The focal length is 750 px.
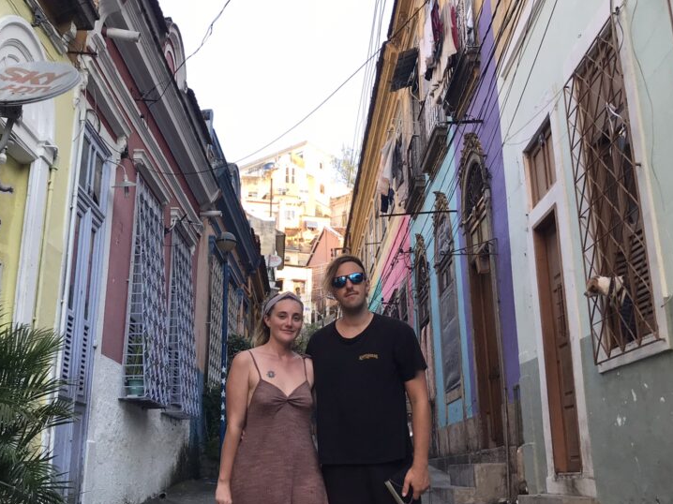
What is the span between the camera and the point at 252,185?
66.3 m

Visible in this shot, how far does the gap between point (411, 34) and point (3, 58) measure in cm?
1104

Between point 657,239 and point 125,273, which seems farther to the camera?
point 125,273

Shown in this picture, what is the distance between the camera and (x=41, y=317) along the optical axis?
5761 millimetres

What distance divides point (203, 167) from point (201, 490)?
16.4 ft

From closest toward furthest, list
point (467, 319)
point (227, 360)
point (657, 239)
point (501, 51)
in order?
point (657, 239) → point (501, 51) → point (467, 319) → point (227, 360)

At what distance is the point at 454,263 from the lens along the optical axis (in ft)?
37.1

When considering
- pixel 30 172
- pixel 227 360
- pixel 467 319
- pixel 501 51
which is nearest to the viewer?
pixel 30 172

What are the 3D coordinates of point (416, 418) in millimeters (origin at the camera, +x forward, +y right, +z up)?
(3024, 319, -664)

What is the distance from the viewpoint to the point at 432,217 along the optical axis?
13107mm

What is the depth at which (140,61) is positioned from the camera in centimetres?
838

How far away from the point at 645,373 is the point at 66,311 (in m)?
4.52

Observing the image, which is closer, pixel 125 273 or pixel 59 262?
pixel 59 262

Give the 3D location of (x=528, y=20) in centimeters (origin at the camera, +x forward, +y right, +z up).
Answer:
(707, 182, 220)

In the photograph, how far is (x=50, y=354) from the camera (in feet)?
12.5

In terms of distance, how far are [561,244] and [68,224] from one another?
4.12 meters

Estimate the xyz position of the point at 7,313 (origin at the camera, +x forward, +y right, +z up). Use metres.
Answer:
(5.36, -2.39, -0.45)

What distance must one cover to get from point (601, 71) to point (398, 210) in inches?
465

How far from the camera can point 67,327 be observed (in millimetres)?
6449

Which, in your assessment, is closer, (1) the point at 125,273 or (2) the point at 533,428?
(2) the point at 533,428

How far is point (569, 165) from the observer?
5959mm

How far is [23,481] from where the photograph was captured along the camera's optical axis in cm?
332

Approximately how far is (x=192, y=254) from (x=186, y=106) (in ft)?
9.01
